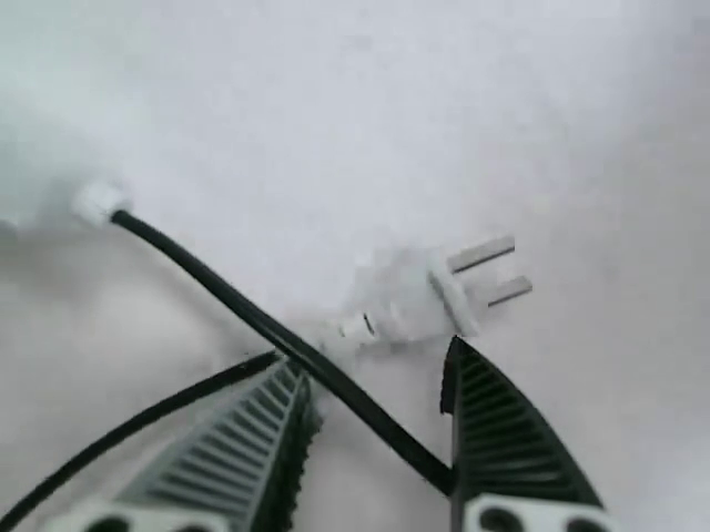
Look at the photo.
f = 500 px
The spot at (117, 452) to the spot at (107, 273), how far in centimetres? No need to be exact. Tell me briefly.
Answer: My estimate is 5 cm.
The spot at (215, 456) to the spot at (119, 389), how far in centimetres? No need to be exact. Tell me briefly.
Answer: My estimate is 7 cm.
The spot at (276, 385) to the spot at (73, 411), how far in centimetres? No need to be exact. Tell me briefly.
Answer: My estimate is 7 cm.
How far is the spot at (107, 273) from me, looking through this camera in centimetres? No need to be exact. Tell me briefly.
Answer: Estimated at 14 cm.
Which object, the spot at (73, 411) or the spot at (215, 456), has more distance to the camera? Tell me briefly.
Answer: That would be the spot at (73, 411).
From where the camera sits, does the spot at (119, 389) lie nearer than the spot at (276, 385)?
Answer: no
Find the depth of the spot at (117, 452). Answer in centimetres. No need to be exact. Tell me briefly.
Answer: Maybe 15 cm.
